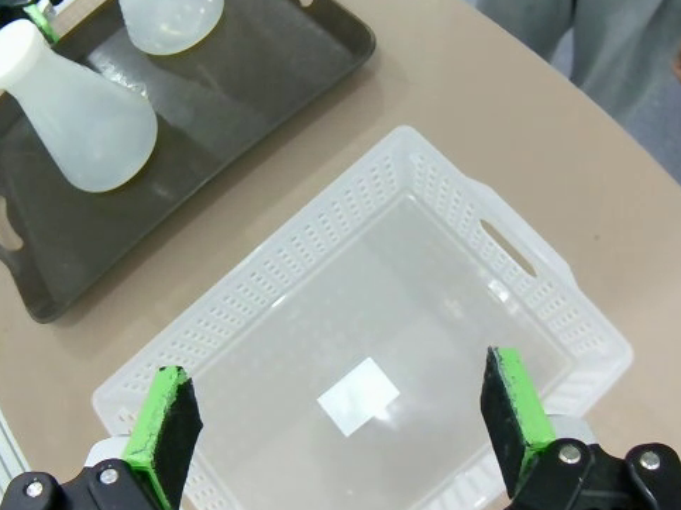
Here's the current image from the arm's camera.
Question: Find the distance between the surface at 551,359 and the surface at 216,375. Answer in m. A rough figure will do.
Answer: About 0.26 m.

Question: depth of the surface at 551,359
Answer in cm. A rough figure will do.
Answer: It's about 35 cm away.

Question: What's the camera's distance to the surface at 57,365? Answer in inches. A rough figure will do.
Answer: Its depth is about 16 in.

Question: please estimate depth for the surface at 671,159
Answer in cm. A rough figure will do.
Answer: It's about 129 cm away.

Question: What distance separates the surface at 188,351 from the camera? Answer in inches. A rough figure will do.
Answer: That's 14 in.

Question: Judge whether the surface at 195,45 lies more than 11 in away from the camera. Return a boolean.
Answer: true

